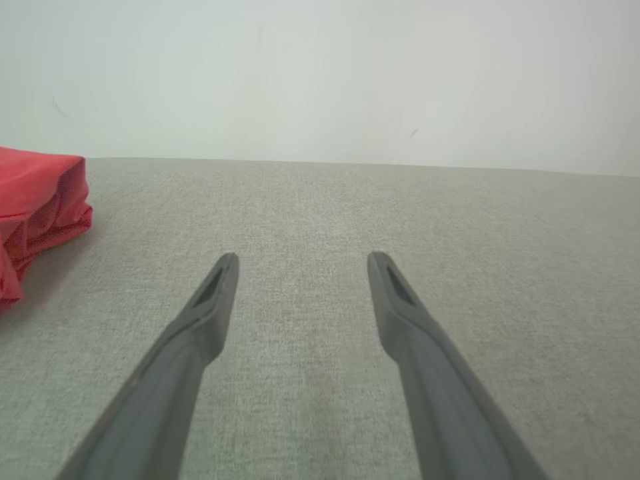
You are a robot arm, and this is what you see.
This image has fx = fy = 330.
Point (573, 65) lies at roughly 54.2 cm from the camera.
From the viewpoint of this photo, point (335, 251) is 23.6 cm away.
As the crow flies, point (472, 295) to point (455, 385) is 16.7 cm.
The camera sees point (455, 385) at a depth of 6.4 cm.
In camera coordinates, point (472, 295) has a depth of 21.4 cm.
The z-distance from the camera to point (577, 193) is 38.0 cm.
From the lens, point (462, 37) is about 49.8 cm away.
